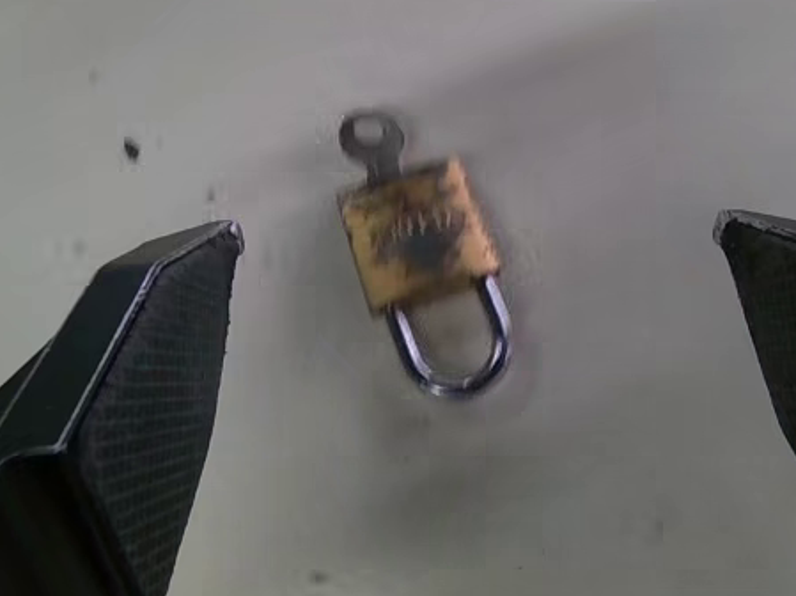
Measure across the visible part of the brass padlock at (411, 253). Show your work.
Physical size ≈ 2.2 cm
Endpoints: (359, 270), (486, 231)
Apparent size = √((486 - 359)² + (270 - 231)²) = 133 px
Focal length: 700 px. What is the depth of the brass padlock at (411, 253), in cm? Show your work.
Distance = focal length × physical size / apparent size = 700 × 2.2 / 133 = 11.6 cm
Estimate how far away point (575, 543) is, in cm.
9.0
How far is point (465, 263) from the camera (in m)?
0.113
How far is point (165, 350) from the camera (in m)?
0.075
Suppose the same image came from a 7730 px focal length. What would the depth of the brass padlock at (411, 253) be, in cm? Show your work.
Distance = focal length × physical size / apparent size = 7730 × 2.2 / 133 = 127.9 cm
